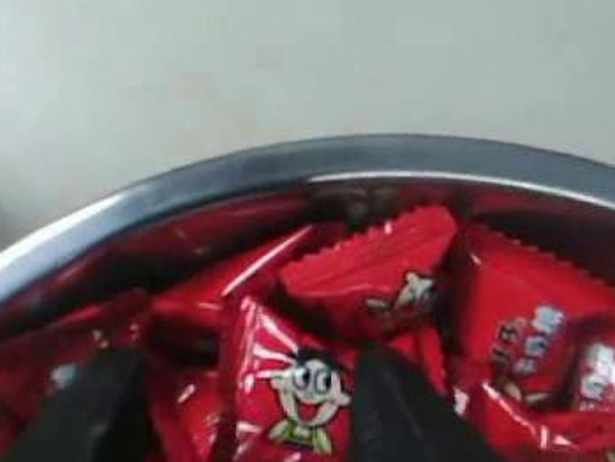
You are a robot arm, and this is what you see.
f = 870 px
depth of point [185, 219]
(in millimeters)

About 144 mm

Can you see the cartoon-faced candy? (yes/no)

Yes

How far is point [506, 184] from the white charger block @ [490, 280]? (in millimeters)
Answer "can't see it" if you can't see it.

can't see it

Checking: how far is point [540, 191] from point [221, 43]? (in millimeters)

About 77 mm

